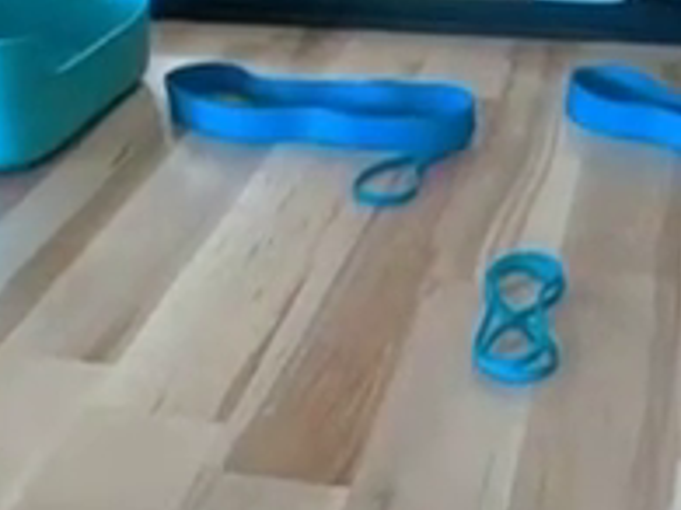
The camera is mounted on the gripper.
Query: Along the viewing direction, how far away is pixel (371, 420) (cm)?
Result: 33.6 cm
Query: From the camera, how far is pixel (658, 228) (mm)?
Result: 432 mm
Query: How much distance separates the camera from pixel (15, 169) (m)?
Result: 0.500 m
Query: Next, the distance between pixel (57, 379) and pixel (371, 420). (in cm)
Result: 10.4 cm
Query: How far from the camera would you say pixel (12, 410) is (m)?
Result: 0.348 m
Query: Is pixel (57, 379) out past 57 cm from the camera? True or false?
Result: false
